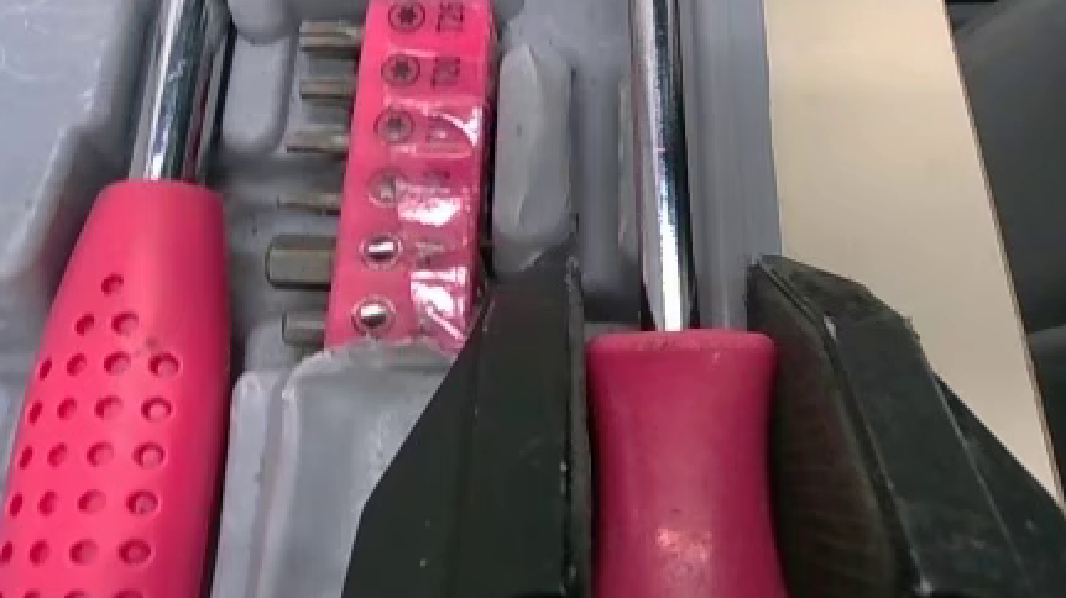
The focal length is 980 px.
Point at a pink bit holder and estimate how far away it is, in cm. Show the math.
Pixel: (409, 196)
Edges: (347, 165), (485, 177)
Span in the image = sqrt((485 - 347)^2 + (177 - 165)^2) = 139 px
Physical span ≈ 1.6 cm
Depth = focal length * physical span / span in the image = 980 * 1.6 / 139 = 11.3 cm
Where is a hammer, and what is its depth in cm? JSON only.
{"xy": [162, 95], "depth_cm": 11.8}
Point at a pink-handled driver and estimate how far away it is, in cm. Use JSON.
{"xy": [654, 45], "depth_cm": 11.1}
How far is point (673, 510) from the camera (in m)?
0.076
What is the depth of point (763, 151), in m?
0.113
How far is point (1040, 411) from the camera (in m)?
0.127
